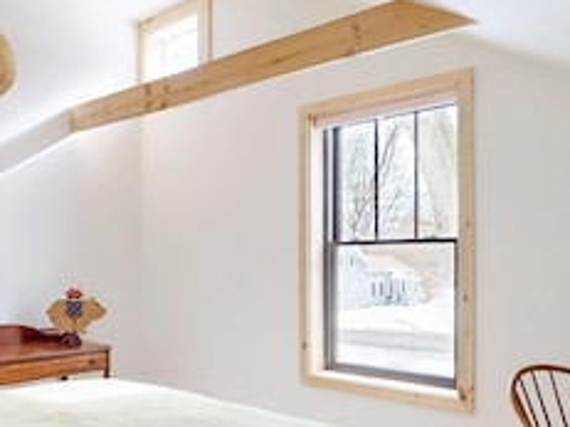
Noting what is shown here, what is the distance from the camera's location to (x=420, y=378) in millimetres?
3557

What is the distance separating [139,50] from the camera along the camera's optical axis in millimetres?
4636

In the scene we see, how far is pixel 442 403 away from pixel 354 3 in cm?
210

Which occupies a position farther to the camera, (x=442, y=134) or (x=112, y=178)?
(x=112, y=178)

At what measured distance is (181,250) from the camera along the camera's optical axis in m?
4.39

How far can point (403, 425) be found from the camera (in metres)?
3.47

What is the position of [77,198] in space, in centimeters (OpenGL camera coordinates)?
(-140, 11, -417)

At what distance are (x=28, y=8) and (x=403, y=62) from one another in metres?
2.24

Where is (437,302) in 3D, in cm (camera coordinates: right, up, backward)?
(72, -46, -356)

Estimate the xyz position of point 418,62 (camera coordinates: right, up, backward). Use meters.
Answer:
(0.60, 0.73, -3.52)

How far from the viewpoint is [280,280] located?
13.0ft

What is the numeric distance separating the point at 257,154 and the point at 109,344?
164 cm

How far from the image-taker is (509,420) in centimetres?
320

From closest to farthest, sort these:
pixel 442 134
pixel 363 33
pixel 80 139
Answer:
pixel 363 33 → pixel 442 134 → pixel 80 139

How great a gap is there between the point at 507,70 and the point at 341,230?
1167 millimetres

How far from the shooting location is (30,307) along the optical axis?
386cm

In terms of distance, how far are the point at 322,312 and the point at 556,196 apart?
132 centimetres

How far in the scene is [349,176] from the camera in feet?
12.8

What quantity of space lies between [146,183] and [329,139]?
140cm

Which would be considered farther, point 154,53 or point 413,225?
point 154,53

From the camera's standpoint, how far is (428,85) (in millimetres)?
3475

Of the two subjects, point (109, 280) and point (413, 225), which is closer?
point (413, 225)

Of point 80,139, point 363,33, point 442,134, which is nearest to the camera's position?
point 363,33
